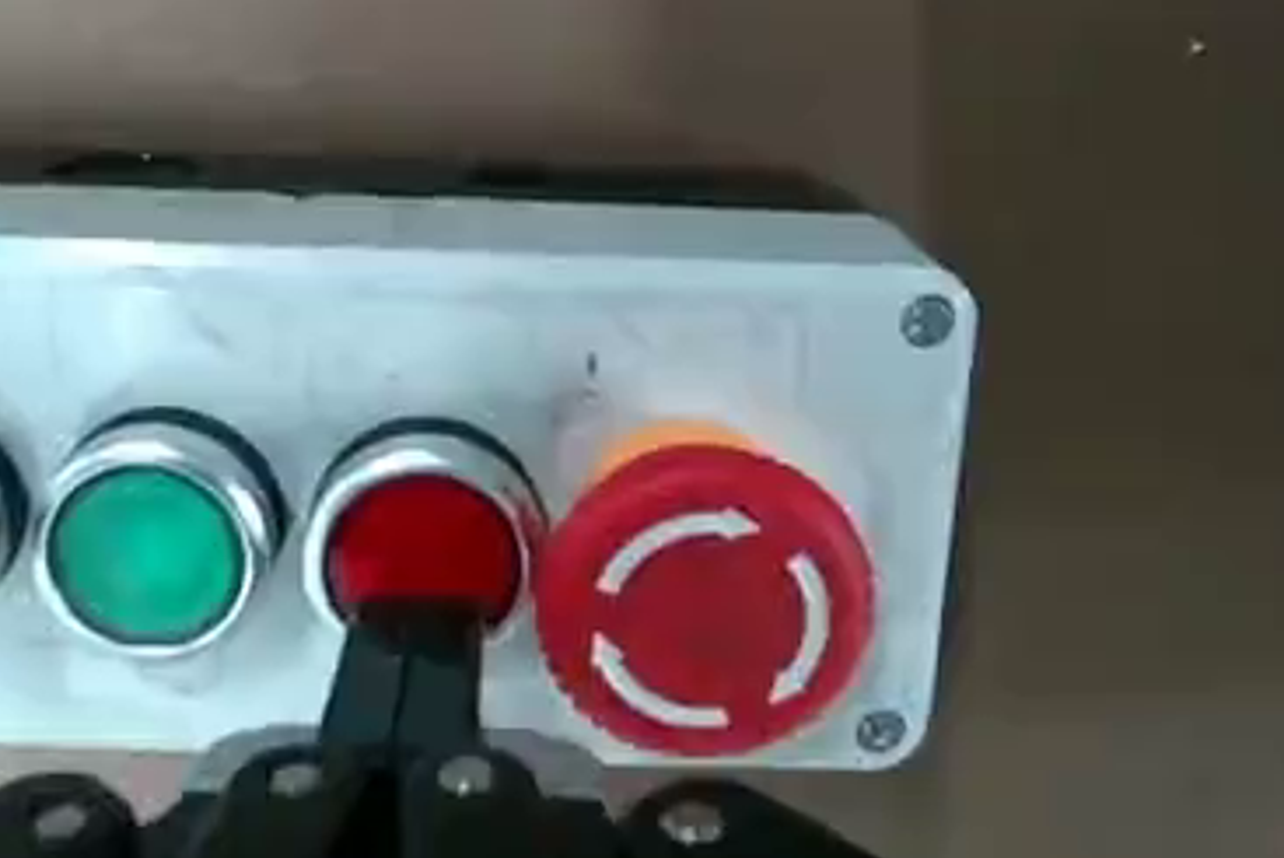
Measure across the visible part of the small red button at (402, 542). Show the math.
Physical span ~ 2.3 cm
Opposite edges: (331, 539), (519, 549)
Span in pixels = sqrt((519 - 331)**2 + (549 - 539)**2) = 188 px
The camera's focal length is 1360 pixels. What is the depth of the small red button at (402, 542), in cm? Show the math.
Depth = focal length * physical span / span in pixels = 1360 * 2.3 / 188 = 16.6 cm
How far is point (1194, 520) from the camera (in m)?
0.247
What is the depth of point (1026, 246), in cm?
23.6
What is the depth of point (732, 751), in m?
0.159
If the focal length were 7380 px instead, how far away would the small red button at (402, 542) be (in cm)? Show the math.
Depth = focal length * physical span / span in pixels = 7380 * 2.3 / 188 = 90.3 cm
